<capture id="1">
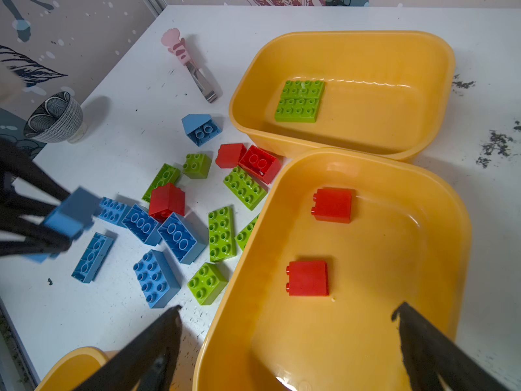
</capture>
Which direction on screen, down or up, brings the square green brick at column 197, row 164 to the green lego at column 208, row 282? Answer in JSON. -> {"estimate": "down"}
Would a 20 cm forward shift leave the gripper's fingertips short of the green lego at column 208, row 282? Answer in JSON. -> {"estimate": false}
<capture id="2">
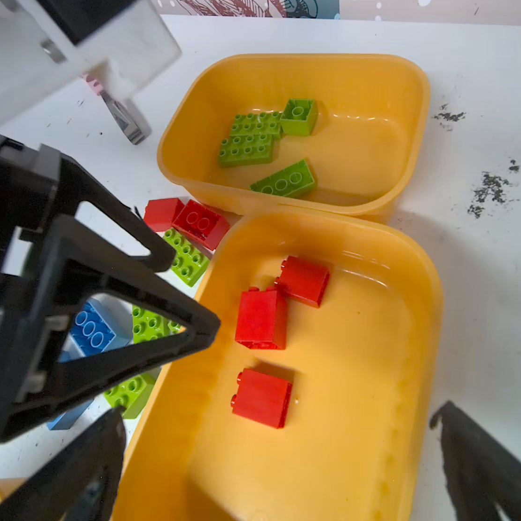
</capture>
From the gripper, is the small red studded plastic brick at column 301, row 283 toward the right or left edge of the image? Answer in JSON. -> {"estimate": "right"}
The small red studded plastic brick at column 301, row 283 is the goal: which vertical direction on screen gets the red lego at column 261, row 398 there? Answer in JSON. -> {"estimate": "up"}
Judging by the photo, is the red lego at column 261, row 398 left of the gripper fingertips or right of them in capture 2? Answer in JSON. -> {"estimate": "left"}
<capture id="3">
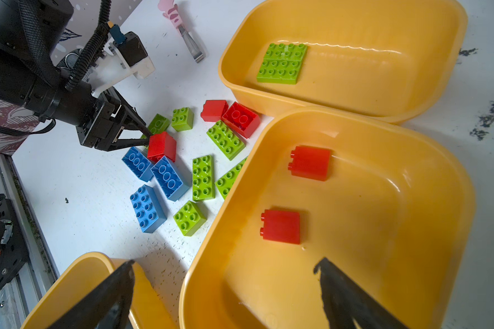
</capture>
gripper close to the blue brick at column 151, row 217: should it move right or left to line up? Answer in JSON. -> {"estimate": "left"}
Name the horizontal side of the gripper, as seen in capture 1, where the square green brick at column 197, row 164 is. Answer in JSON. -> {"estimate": "left"}
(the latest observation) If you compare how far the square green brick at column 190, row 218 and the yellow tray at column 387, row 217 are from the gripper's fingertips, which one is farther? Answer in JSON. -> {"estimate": "yellow tray"}
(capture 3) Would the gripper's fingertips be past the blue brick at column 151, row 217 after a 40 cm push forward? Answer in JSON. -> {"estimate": true}
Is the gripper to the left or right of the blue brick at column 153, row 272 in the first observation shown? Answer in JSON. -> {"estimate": "right"}
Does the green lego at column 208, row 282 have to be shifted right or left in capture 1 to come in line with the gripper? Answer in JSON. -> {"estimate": "right"}
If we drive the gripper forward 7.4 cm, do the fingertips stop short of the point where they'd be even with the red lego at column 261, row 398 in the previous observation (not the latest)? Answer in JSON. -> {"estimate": true}
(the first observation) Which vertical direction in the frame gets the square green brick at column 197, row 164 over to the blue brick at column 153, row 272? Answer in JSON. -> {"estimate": "down"}
